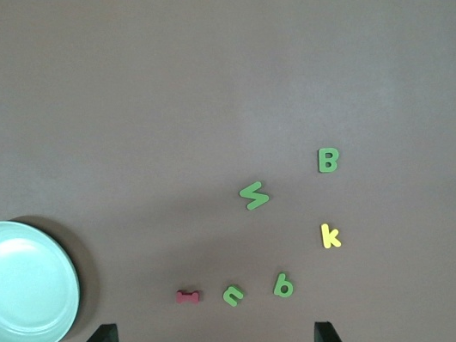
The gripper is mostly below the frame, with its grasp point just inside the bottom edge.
> my fingertips and the red letter near 188,297: how far apart?
From the end effector fingertips to the red letter near 188,297 it is 12.6 in.
